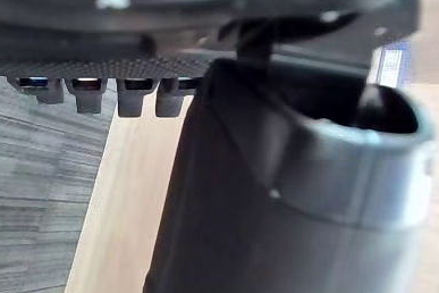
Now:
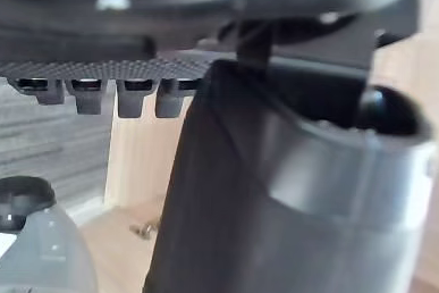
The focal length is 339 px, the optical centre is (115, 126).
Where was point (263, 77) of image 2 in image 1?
on the gripper
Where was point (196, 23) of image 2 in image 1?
on the gripper
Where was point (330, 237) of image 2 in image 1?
moved
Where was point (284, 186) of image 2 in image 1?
moved
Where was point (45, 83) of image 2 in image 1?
on the gripper
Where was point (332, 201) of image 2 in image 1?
moved
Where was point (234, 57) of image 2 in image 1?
on the gripper
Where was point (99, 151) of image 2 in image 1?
out of view
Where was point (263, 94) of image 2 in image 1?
on the gripper
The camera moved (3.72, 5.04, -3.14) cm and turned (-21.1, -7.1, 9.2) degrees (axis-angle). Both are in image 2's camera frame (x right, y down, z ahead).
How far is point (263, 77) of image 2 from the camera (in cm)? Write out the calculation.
Match in image 1: it moves with the camera, so can't triangulate
Estimated depth ≈ 5.3 cm
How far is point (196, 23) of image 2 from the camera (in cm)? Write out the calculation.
Match in image 1: it moves with the camera, so can't triangulate
Estimated depth ≈ 5.3 cm
